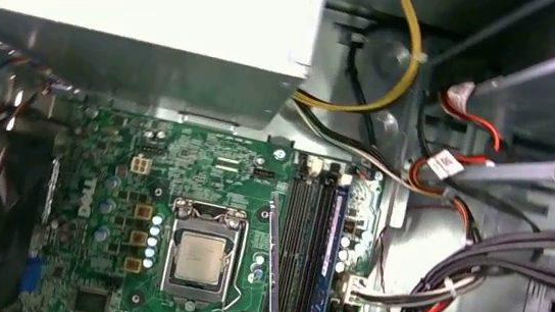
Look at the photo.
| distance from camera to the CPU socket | 27.5 cm. |
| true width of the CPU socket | 4.9 cm. |
